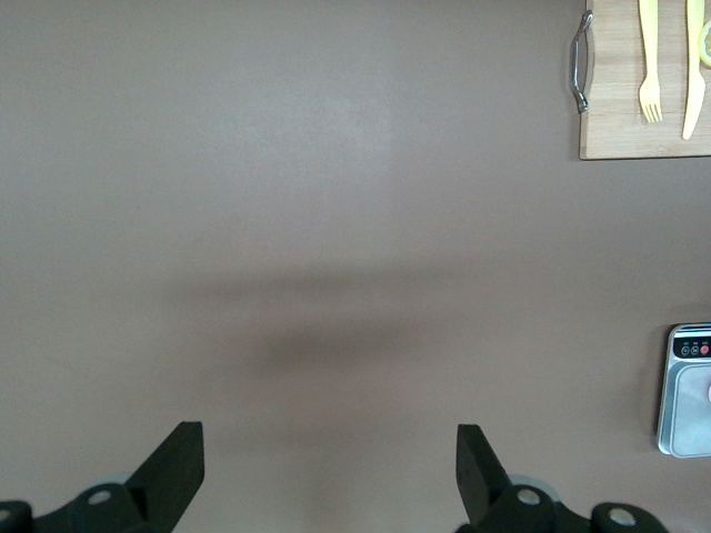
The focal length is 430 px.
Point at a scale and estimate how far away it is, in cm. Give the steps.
Location: (684, 411)
Endpoints: (684, 324), (684, 456)
Size in the image = 456 - 324 = 132 px
True size: about 19.7 cm
Distance from the camera = focal length * true size / size in the image = 430 * 19.7 / 132 = 64.2 cm
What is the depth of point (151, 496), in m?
0.115
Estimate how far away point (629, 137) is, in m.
0.556
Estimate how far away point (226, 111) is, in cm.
51.9
